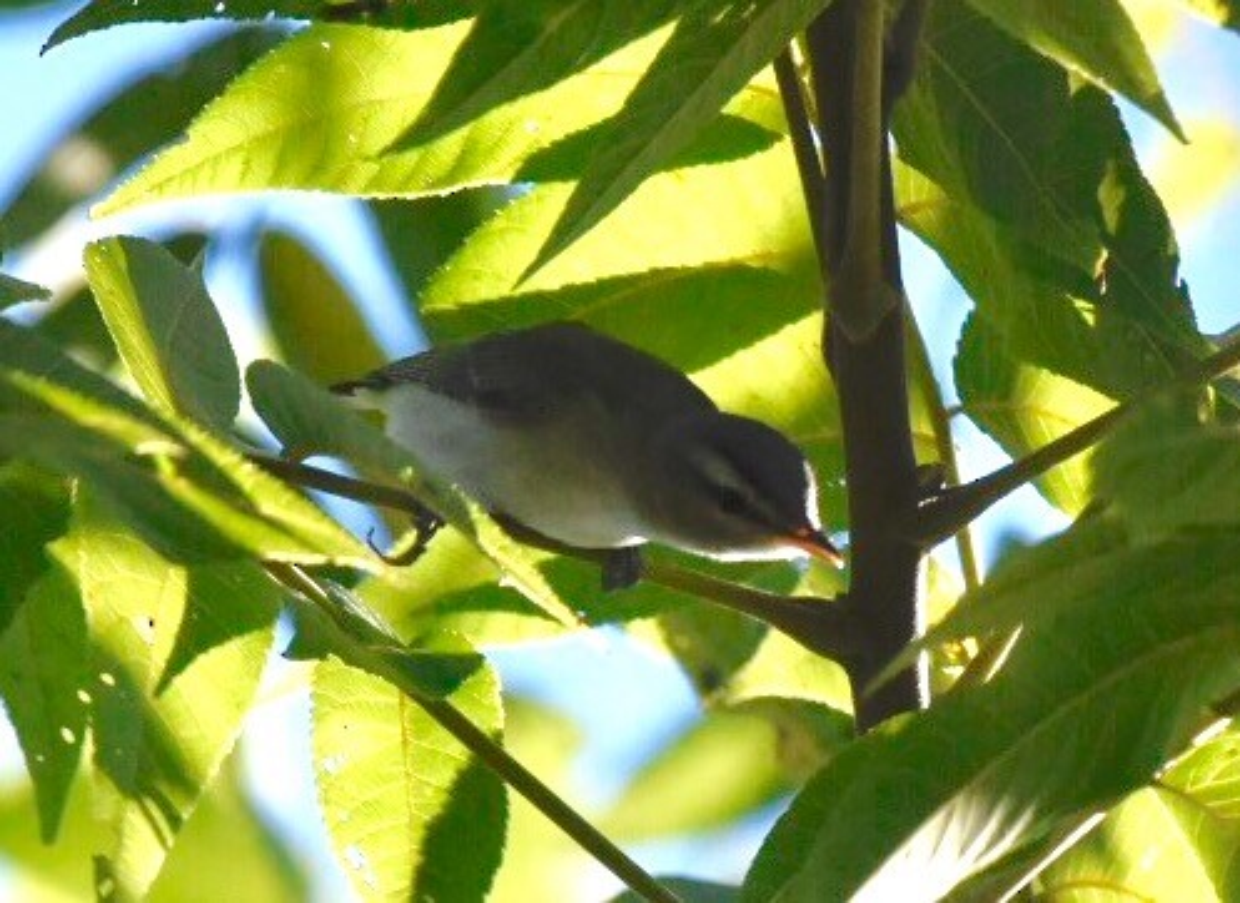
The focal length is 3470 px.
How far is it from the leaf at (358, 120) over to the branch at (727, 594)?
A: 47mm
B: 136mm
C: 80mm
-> B
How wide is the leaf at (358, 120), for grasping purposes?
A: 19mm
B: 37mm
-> B
